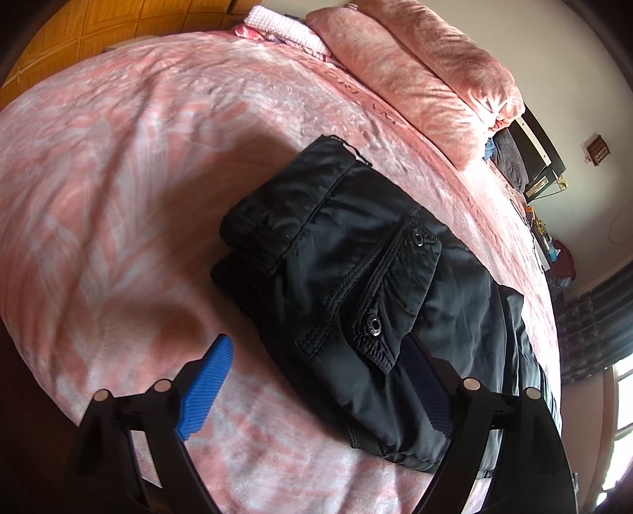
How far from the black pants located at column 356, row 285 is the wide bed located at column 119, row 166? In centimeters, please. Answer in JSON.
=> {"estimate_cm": 19.3}
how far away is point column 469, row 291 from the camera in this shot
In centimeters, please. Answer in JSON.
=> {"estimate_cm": 18.6}
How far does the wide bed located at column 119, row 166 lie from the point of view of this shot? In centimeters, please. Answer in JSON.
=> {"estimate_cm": 12.6}
